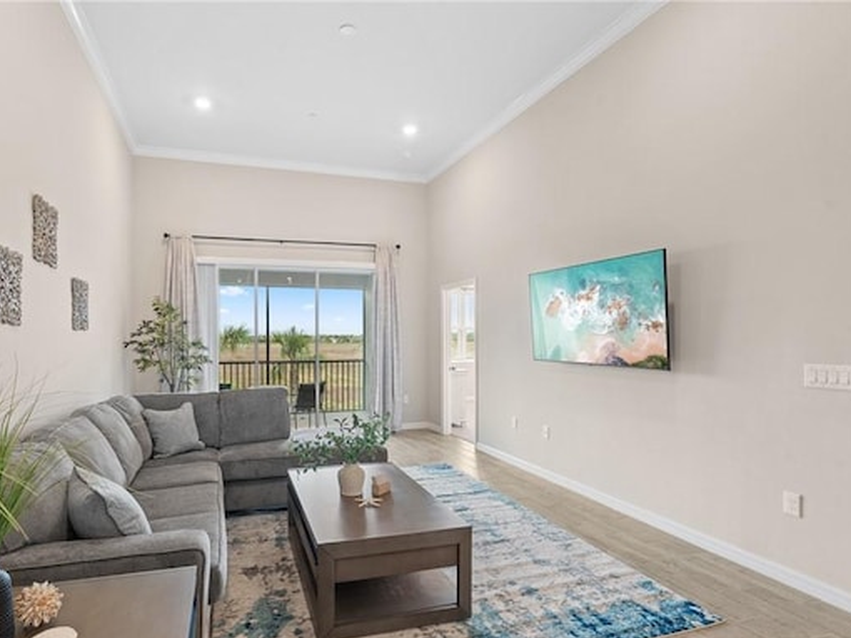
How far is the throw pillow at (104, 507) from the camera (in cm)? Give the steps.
Endpoints: (67, 515), (146, 515)
True size: about 29.4 cm
Size in pixels = 146 - 67 = 79 px
Focal length: about 490 px
Depth = focal length * true size / size in pixels = 490 * 29.4 / 79 = 182.4 cm
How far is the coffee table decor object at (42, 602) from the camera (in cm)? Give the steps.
Endpoints: (14, 604), (63, 604)
True size: about 12.8 cm
Size in pixels = 63 - 14 = 49 px
Depth = focal length * true size / size in pixels = 490 * 12.8 / 49 = 128.0 cm
